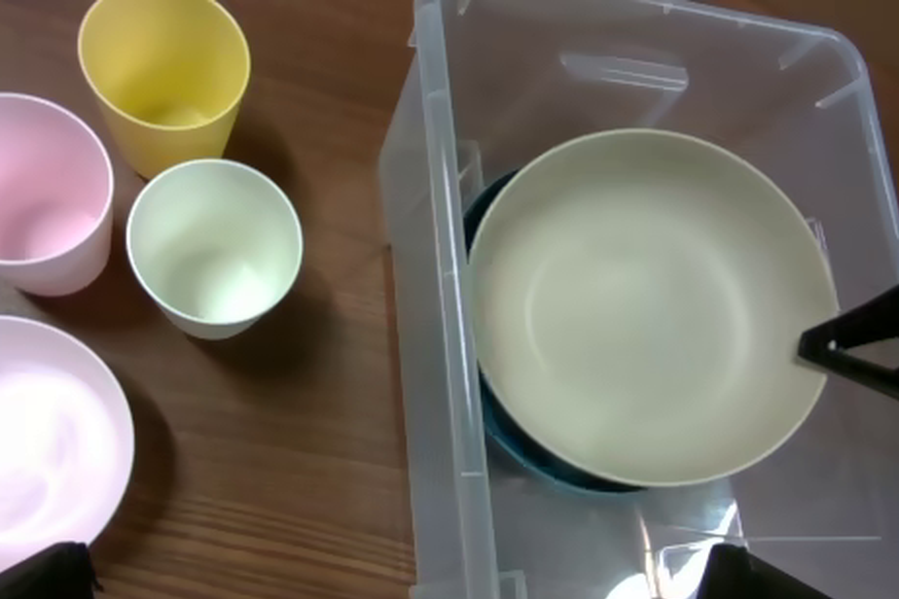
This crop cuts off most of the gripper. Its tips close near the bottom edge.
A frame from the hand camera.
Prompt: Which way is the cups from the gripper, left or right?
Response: left

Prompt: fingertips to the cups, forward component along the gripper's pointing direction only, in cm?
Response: 27.1

